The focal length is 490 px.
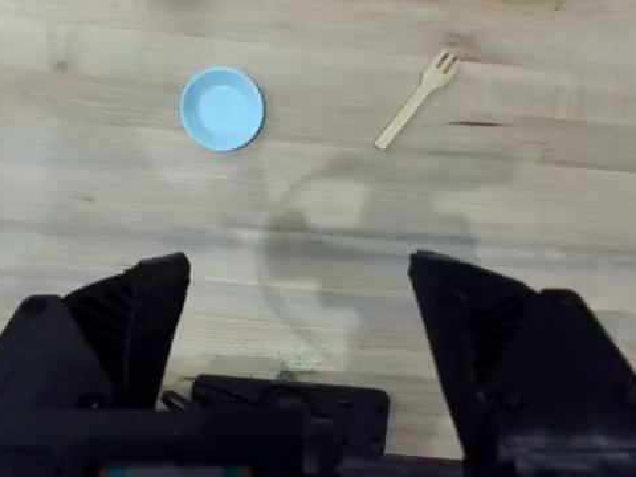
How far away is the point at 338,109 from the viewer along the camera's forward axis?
1.541ft

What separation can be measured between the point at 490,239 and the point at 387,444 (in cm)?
23.7

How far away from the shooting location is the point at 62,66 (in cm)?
45.3

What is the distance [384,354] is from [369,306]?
0.053m

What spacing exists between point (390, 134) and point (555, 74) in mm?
169

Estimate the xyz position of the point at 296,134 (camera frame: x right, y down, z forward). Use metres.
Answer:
(-0.022, -0.101, 0.471)

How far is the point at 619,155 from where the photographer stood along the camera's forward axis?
0.487m

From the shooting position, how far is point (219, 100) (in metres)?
0.460

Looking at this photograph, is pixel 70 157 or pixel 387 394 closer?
pixel 70 157

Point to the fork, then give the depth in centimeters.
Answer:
[419, 98], 46.9 centimeters

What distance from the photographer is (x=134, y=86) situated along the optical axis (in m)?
0.458

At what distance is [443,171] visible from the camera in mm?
481

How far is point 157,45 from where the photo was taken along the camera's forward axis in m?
0.455

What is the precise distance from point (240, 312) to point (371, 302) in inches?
5.23

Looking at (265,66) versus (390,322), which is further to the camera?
(390,322)

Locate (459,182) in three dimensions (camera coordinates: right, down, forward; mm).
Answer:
(138, -56, 483)

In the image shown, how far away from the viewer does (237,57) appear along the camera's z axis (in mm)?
459
